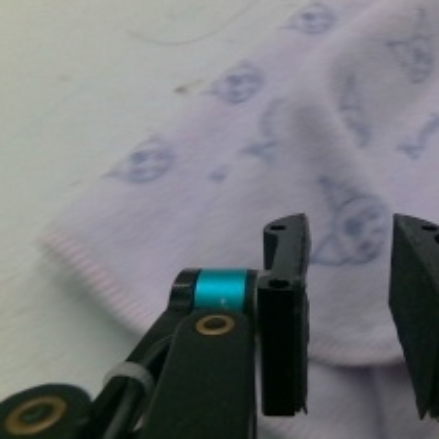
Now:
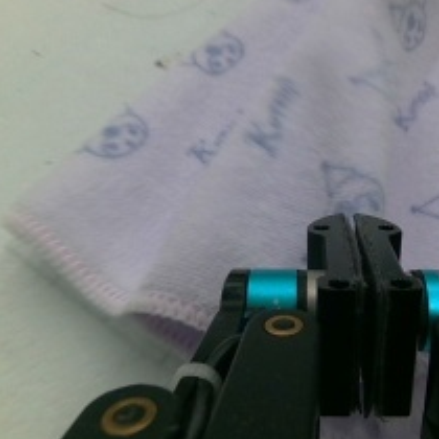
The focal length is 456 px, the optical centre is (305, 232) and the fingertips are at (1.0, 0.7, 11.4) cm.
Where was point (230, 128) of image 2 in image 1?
[249, 155]
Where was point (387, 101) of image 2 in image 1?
[397, 131]
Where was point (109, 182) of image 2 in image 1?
[137, 206]
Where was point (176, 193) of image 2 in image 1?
[199, 216]
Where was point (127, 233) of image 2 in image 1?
[153, 254]
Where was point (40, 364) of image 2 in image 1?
[69, 376]
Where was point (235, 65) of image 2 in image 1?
[254, 95]
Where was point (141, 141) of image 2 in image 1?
[167, 166]
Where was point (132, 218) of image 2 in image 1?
[158, 240]
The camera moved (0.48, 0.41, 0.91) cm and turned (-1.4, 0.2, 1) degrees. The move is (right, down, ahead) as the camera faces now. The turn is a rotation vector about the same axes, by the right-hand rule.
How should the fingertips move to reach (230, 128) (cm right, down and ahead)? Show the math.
In image 1: (249, 155)
Lens distortion: small
Corrected for the turn = (249, 155) rotated by (1.4, -0.2, -1) degrees = (246, 144)
Parallax in x = 246 - 230 = 16 px
Pixels from centre = 246 - 305 = -59 px
Depth = (focal length * move right - pixels from centre * move ahead) / parallax = (456 * 0.48 - (-59) * 0.91) / 16 = (218.88 - (-53.69)) / 16 = 272.57 / 16 = 17.0 cm
Right of the camera = (x - centre x) * depth / focal length = (230 - 305) * 17.0 / 456 = -2.8 cm
Down from the camera = (y - centre y) * depth / focal length = (128 - 232) * 17.0 / 456 = -3.9 cm
Offset = (right, down, depth) - fingertips = (-2.8, -3.9, 17.0) - (1.0, 0.7, 11.4) = (-3.8, -4.6, 5.6) cm
If I closed now, would that point be between the fingertips? no
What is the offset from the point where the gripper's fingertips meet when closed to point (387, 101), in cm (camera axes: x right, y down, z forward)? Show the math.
In image 1: (397, 131)
Lens distortion: small
Corrected for the turn = (397, 131) rotated by (1.4, -0.2, -1) degrees = (394, 118)
Parallax in y = 118 - 101 = 17 px
Pixels from centre = 118 - 232 = -114 px
Depth = (focal length * move down - pixels from centre * move ahead) / parallax = (456 * 0.41 - (-114) * 0.91) / 17 = (186.96 - (-103.74)) / 17 = 290.7 / 17 = 17.1 cm
Right of the camera = (x - centre x) * depth / focal length = (387 - 305) * 17.1 / 456 = 3.1 cm
Down from the camera = (y - centre y) * depth / focal length = (101 - 232) * 17.1 / 456 = -4.9 cm
Offset = (right, down, depth) - fingertips = (3.1, -4.9, 17.1) - (1.0, 0.7, 11.4) = (2.1, -5.6, 5.7) cm
If I closed now, would that point be between the fingertips? no
